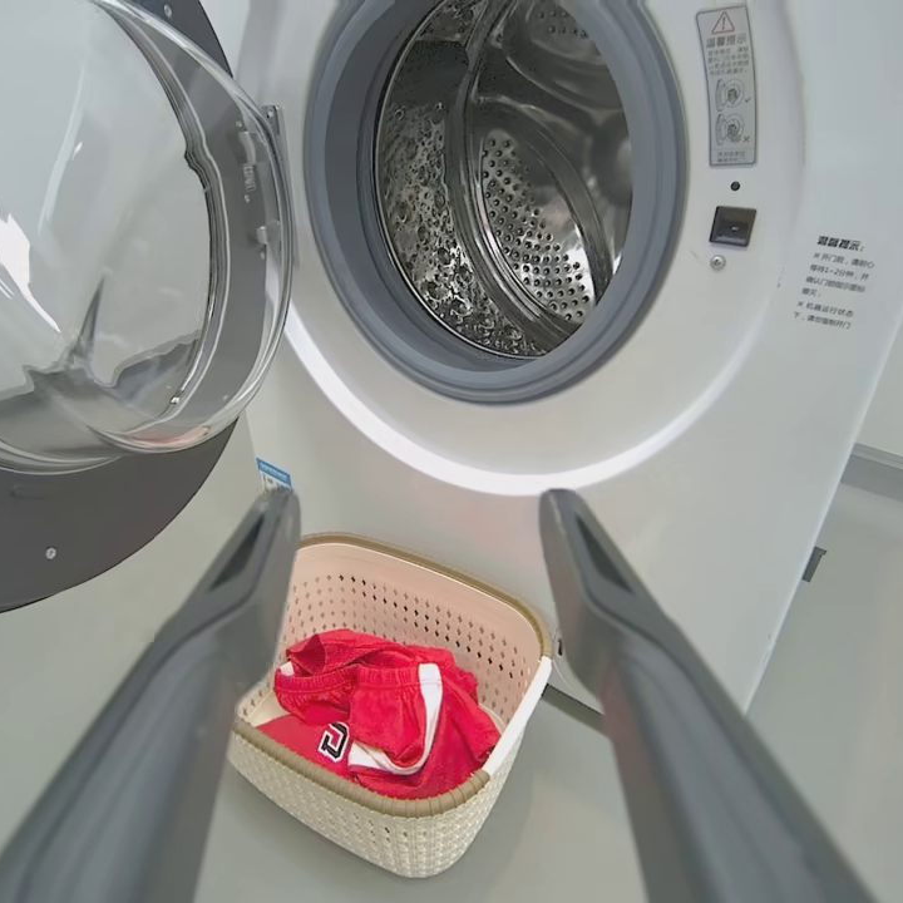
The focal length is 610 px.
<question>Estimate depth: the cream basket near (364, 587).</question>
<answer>About 59 centimetres</answer>
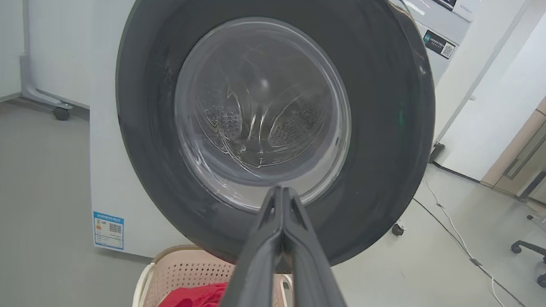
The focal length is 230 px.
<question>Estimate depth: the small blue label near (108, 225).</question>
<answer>About 51 centimetres</answer>
